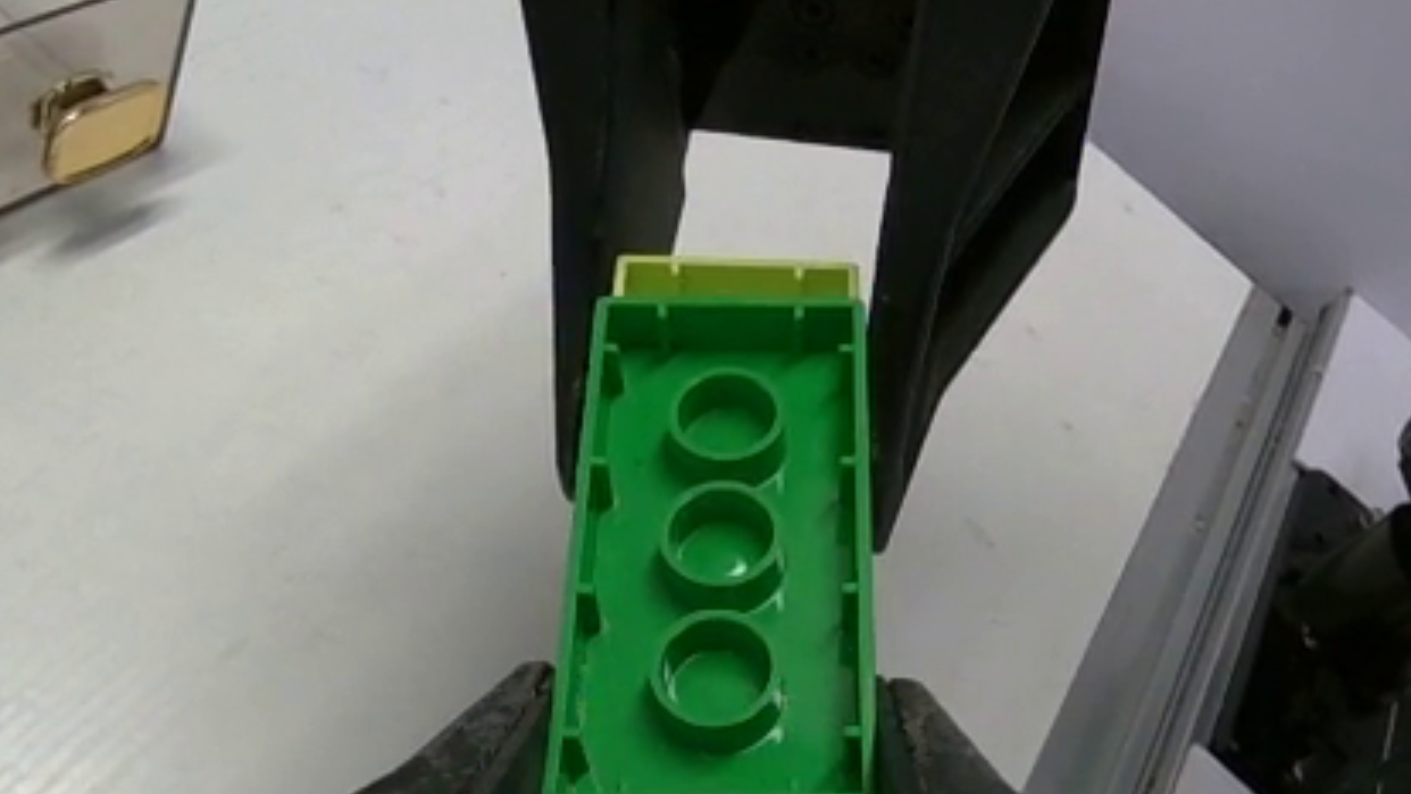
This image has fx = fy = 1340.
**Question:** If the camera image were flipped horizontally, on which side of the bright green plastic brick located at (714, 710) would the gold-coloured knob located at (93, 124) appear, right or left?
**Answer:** Right.

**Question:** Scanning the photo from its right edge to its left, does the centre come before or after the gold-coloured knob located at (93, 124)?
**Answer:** Before.

